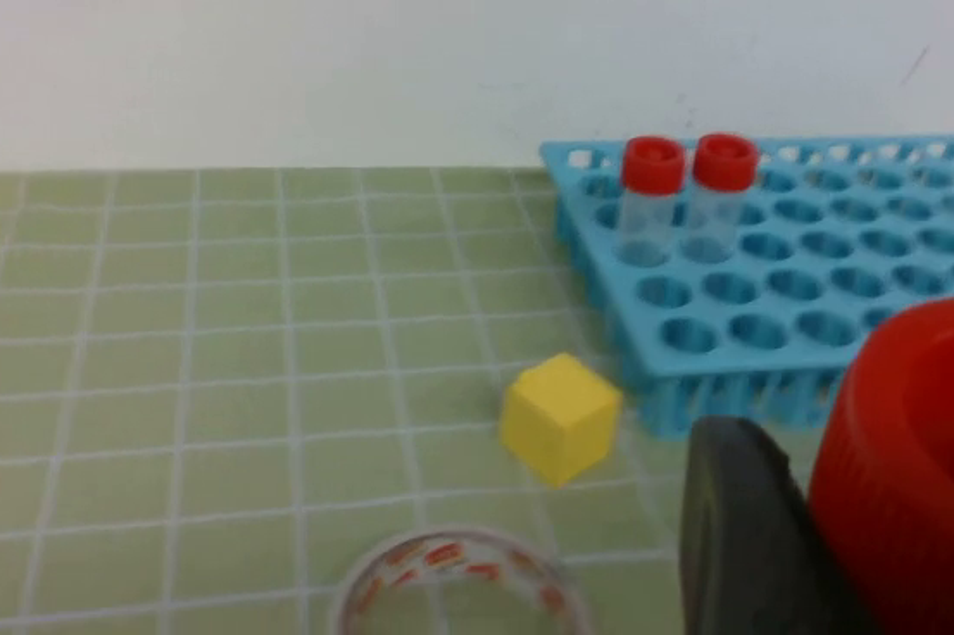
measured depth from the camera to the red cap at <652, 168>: 19.2 inches
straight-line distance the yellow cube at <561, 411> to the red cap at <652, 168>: 4.9 inches
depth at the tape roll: 15.9 inches
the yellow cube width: 2.1 inches
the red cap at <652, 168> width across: 1.1 inches
